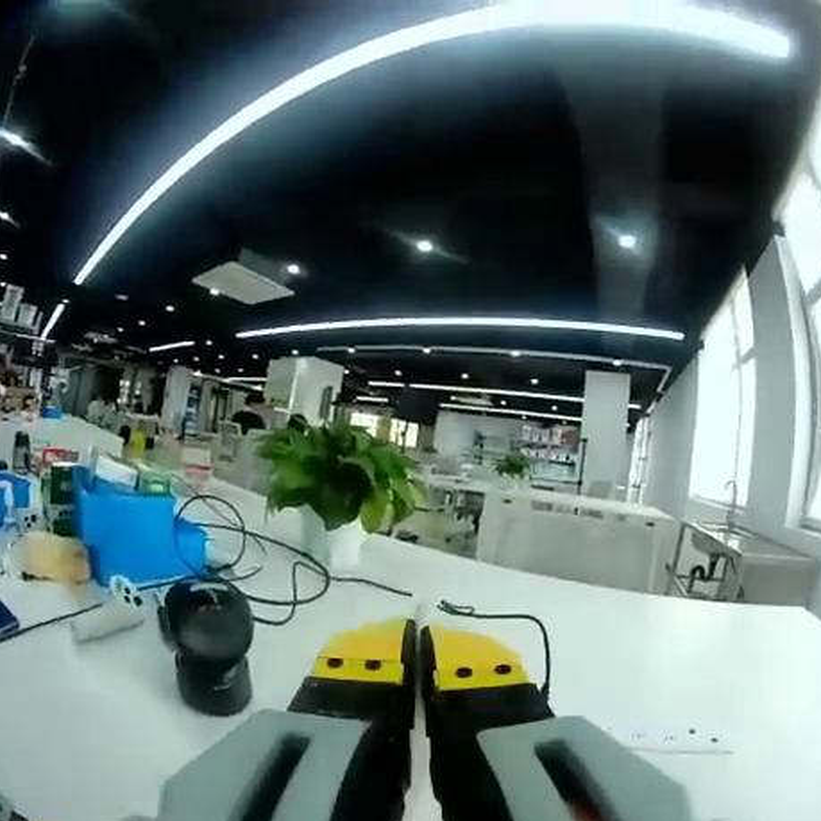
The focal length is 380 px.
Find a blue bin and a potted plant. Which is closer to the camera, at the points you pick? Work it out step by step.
Blue bin: at (135, 535), depth ~ 41.3 cm
Potted plant: at (349, 483), depth ~ 71.2 cm
Compare the depths: 41.3 < 71.2
Closer to the camera: blue bin
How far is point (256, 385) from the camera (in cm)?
473.0
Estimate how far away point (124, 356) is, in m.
4.653
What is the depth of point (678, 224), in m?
2.043
